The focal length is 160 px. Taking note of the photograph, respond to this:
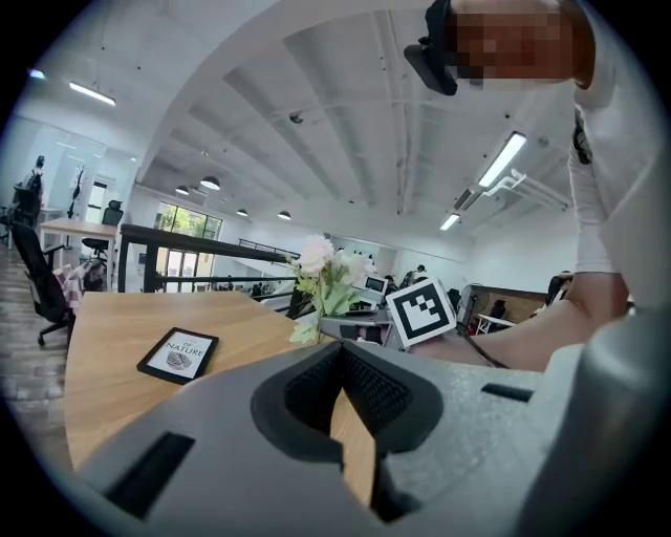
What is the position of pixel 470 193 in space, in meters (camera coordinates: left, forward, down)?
(-2.282, 2.099, -1.273)

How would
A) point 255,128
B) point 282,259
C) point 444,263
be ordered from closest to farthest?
1. point 282,259
2. point 255,128
3. point 444,263

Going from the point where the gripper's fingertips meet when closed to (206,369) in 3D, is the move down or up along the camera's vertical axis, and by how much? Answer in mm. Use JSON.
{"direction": "down", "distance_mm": 195}

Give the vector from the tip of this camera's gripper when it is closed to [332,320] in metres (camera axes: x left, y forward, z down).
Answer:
(0.015, 0.126, 0.028)

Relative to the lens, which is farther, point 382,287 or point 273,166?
point 273,166

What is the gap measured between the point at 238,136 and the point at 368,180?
3.820 metres

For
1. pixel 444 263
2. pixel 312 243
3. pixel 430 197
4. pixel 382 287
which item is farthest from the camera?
pixel 444 263

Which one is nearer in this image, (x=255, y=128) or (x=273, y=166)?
(x=255, y=128)

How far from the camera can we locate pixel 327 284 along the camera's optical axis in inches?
10.54

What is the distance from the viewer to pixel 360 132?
2530 millimetres

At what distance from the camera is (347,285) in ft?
0.841

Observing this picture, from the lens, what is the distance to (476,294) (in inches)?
142.72

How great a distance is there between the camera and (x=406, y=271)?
5.382m

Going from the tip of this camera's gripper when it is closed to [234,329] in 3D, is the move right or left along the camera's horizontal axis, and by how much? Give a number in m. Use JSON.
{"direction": "left", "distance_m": 0.387}

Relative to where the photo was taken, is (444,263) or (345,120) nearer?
(345,120)

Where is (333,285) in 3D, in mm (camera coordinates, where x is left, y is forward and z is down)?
(6, 265, 31)

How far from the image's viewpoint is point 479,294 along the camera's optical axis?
3.460 m

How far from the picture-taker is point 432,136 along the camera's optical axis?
1966 mm

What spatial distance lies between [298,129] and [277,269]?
18.208 ft

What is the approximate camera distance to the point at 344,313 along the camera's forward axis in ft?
0.860

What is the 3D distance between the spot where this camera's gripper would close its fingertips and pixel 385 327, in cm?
11.4

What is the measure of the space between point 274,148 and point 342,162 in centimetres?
190.4

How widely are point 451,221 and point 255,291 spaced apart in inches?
380.91

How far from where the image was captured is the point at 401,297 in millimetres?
188

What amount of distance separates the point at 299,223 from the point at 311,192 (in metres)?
1.398

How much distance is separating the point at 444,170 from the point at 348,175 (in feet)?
8.709

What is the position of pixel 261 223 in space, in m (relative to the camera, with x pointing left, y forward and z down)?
(3.503, 6.775, -2.016)
